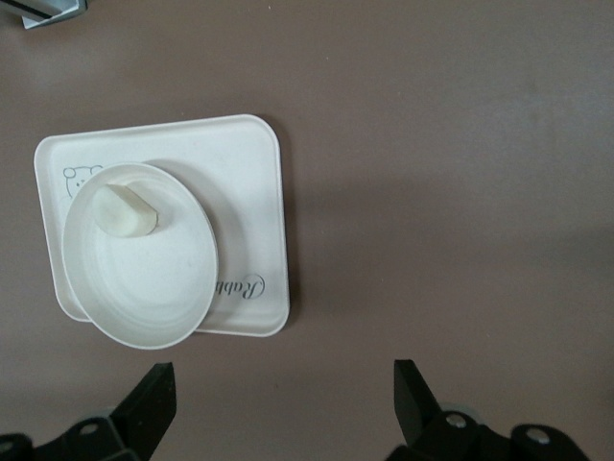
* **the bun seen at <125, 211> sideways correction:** 17.0 cm left
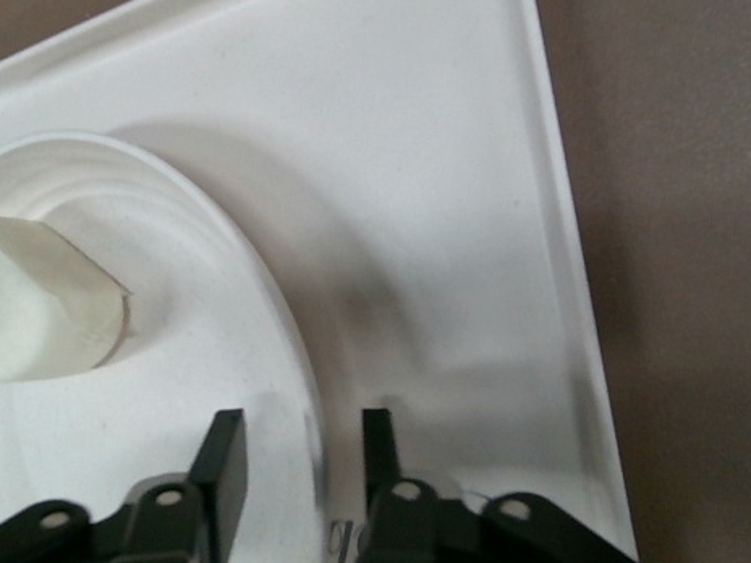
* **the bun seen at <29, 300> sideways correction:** 8.1 cm left
